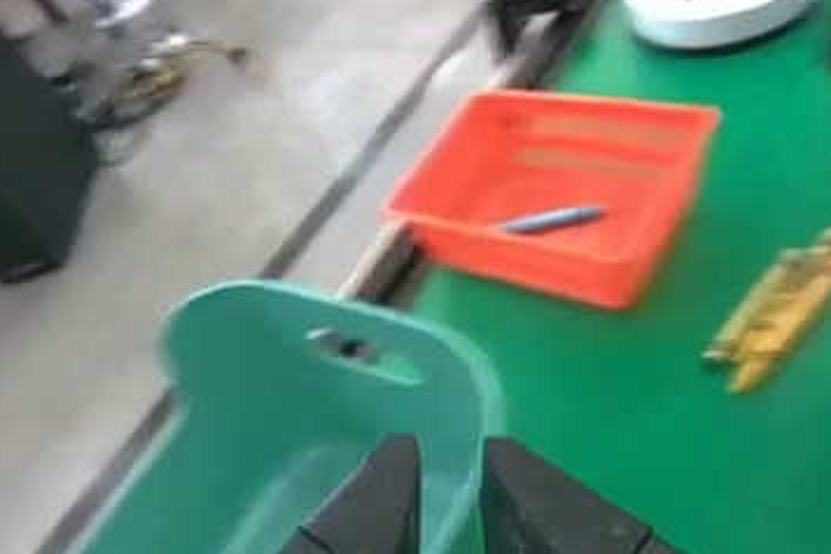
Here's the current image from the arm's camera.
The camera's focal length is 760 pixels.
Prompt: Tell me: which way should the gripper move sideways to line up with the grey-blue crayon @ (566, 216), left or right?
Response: right

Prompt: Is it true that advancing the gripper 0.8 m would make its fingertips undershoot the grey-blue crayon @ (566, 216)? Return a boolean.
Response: false

